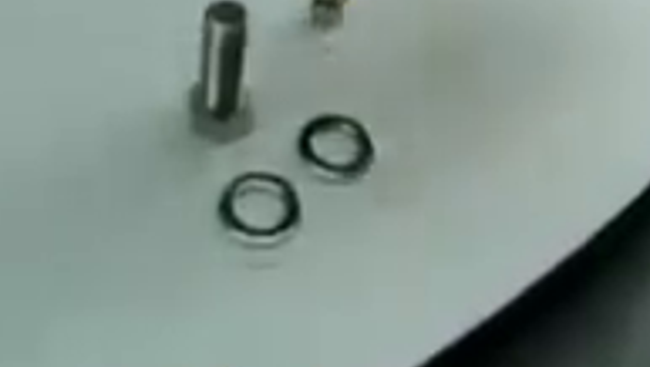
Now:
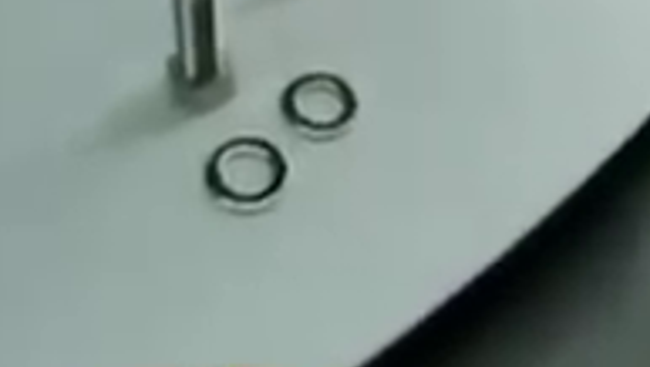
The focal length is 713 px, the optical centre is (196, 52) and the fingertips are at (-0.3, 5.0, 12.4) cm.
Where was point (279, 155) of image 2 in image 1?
[292, 193]
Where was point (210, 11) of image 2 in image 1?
[239, 47]
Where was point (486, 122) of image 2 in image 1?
[497, 176]
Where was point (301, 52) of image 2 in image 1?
[321, 92]
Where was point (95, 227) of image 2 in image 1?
[105, 249]
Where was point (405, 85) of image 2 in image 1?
[422, 135]
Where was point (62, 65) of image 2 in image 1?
[81, 86]
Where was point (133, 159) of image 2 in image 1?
[146, 186]
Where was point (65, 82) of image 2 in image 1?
[83, 103]
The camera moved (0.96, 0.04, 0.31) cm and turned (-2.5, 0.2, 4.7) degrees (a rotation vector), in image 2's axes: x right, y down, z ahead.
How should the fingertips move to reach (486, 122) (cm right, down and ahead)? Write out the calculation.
Match in image 1: (497, 176)
Lens distortion: too large to triangulate
Estimated depth ≈ 31.5 cm
Right of the camera ≈ 13.7 cm
Down from the camera ≈ 3.3 cm
From the fingertips = (right, down, depth) - fingertips = (13.7, 3.3, 31.5) - (-0.3, 5.0, 12.4) = (14.0, -1.7, 19.1) cm
Would the fingertips close on that exact spot? no
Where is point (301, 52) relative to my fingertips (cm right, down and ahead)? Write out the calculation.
Match in image 1: (321, 92)
Lens distortion: small
Corrected for the turn = (321, 92) rotated by (2.5, -0.2, -4.7) degrees = (320, 51)
Parallax in x = 320 - 301 = 19 px
Pixels from centre = 320 - 196 = 124 px
Depth = (focal length · move right - pixels from centre · move ahead) / parallax = (713 · 0.96 - 124 · 0.31) / 19 = (684.48 - 38.44) / 19 = 646.04 / 19 = 34.0 cm
Right of the camera = (x - centre x) · depth / focal length = (301 - 196) · 34.0 / 713 = 5.0 cm
Down from the camera = (y - centre y) · depth / focal length = (52 - 52) · 34.0 / 713 = 0.0 cm
From the fingertips = (right, down, depth) - fingertips = (5.0, 0.0, 34.0) - (-0.3, 5.0, 12.4) = (5.3, -5.0, 21.6) cm
Would the fingertips close on that exact spot? no
